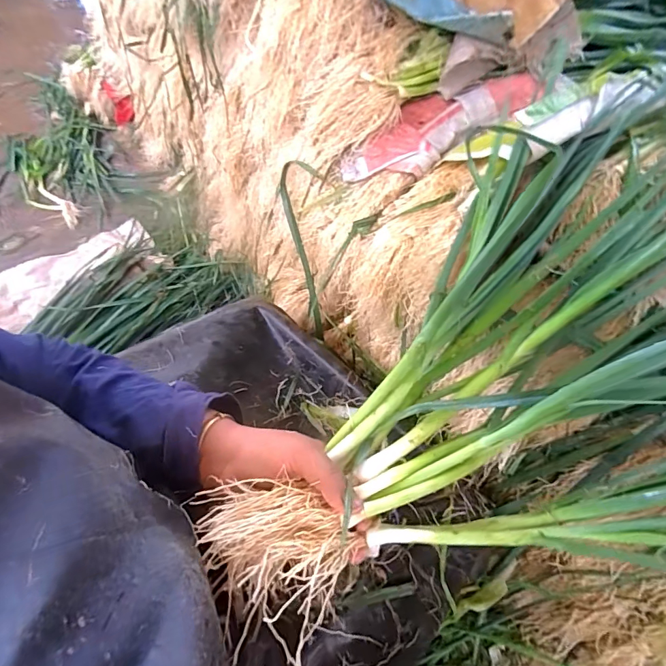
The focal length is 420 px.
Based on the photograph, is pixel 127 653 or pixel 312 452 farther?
pixel 312 452

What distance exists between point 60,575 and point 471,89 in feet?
2.478

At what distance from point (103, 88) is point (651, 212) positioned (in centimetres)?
189.5

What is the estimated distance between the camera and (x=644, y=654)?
0.398 m

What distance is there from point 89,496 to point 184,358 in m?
0.359

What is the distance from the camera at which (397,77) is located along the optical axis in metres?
0.609

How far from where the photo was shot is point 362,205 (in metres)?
0.643

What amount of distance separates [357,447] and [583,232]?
12.38 inches

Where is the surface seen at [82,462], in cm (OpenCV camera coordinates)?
(-14.4, 7.5, 24.0)

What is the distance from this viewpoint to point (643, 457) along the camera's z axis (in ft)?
1.322

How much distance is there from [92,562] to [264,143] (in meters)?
0.701

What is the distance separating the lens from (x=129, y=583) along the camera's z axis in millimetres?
216

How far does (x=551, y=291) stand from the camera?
0.380m

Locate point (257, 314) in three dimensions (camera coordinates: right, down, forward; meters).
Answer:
(-0.116, -0.028, 0.637)

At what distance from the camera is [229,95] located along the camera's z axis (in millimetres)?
802

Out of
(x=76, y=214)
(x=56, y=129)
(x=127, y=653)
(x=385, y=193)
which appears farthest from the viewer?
(x=56, y=129)

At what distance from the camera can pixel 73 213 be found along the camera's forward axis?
4.681 ft

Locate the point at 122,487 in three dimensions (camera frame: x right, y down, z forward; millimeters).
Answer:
(-126, 93, 250)

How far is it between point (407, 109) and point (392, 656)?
0.703m

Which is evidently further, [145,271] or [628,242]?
[145,271]

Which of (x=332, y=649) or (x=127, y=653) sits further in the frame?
(x=332, y=649)

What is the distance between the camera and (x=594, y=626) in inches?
17.27

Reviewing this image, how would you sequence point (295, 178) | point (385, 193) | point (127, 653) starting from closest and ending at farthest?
point (127, 653) → point (385, 193) → point (295, 178)
